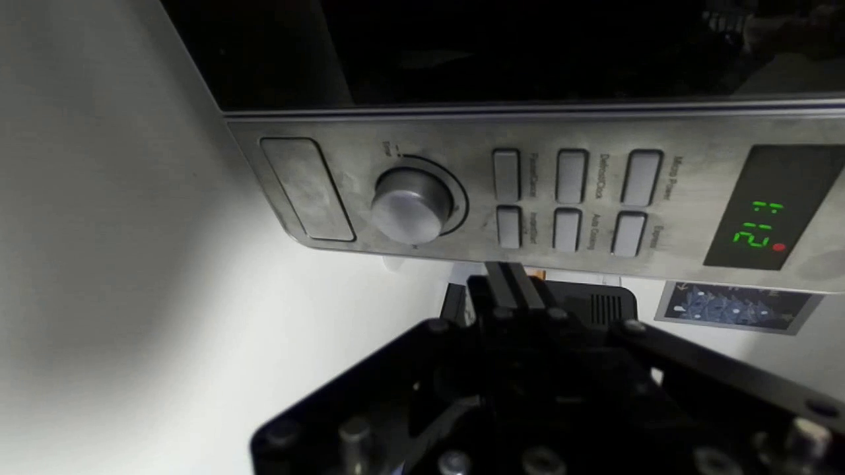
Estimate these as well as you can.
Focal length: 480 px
If the round knob tows the display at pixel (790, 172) behind it, which way is the pair heading in the image, right or left?
left
For someone behind the camera facing the same way, is the display on their right-hand side?
yes
Sliding the long button at pixel (643, 160) straight sideways out of the frame, which way is the shorter trip, right or left?
right
An arm moving in from the image's left side grabs the first object it reaches horizontally. Which is it, the round knob or the long button at pixel (643, 160)?
the round knob
